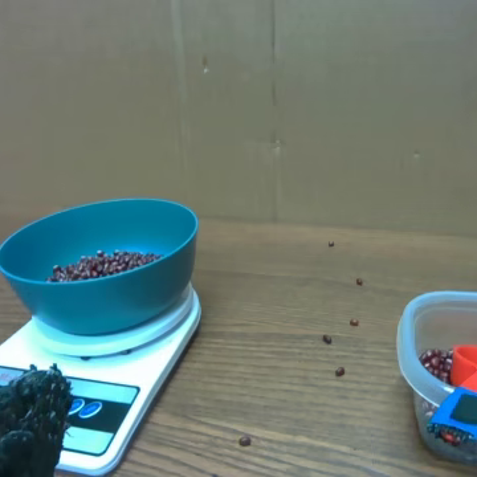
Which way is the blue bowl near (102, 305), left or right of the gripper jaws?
left
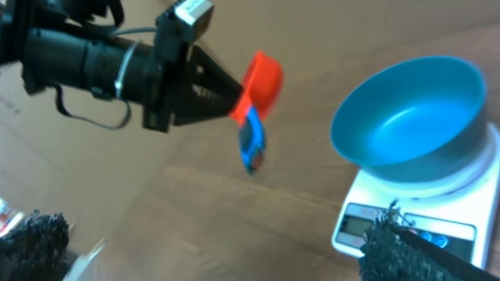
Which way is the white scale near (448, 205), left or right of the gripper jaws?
right
